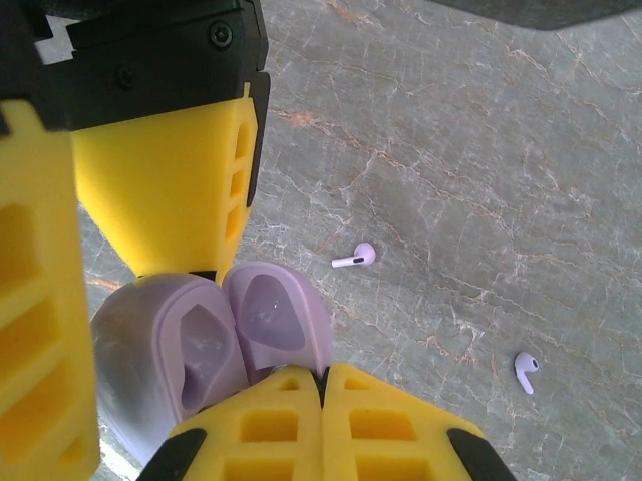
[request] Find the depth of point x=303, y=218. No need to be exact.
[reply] 29 centimeters.
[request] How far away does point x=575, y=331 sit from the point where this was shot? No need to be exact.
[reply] 32 centimeters.
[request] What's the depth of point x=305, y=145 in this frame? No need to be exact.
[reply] 30 centimeters.
